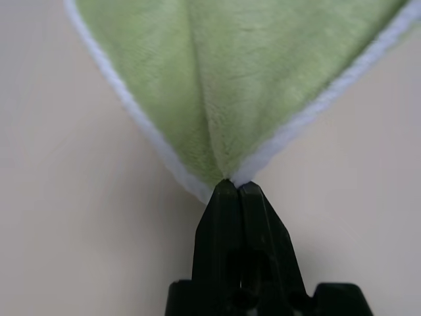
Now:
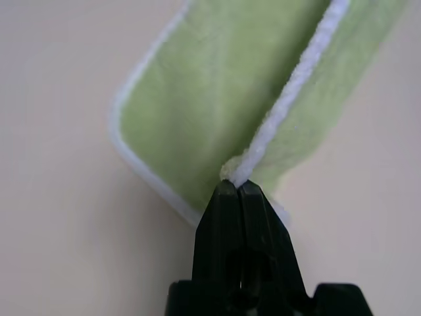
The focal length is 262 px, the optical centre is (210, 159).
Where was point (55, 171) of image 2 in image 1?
[68, 95]
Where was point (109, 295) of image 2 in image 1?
[115, 234]
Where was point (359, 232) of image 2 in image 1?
[408, 202]
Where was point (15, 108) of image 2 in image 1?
[29, 22]
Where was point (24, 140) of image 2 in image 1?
[36, 58]
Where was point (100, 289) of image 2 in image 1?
[106, 226]
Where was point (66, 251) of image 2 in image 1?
[73, 182]
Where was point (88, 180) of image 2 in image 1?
[103, 109]
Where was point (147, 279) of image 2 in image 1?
[157, 222]
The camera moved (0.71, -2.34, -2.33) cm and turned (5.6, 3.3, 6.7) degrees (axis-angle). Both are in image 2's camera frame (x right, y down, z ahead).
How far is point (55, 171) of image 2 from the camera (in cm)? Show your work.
Same point in image 1: (68, 95)
Lens distortion: small
With the camera's turn undone = (68, 95) rotated by (-5.6, -3.3, -6.7) degrees = (45, 138)
Parallax in y = 138 − 171 = -33 px
Pixels from centre = 138 − 159 = -21 px
Depth = (focal length × move down − pixels from centre × move ahead) ÷ parallax = (262 × (-2.34) − (-21) × (-2.33)) ÷ (-33) = (-613.08 − 48.93) ÷ (-33) = -662.01 ÷ (-33) = 20.1 cm
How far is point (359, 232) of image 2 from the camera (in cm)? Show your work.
Same point in image 1: (408, 202)
Lens distortion: small
With the camera's turn undone = (408, 202) rotated by (-5.6, -3.3, -6.7) degrees = (393, 204)
Parallax in x = 393 − 359 = 34 px
Pixels from centre = 393 − 210 = 183 px
Depth = (focal length × move right − pixels from centre × move ahead) ÷ parallax = (262 × 0.71 − 183 × (-2.33)) ÷ 34 = (186.02 − (-426.39)) ÷ 34 = 612.41 ÷ 34 = 18.0 cm
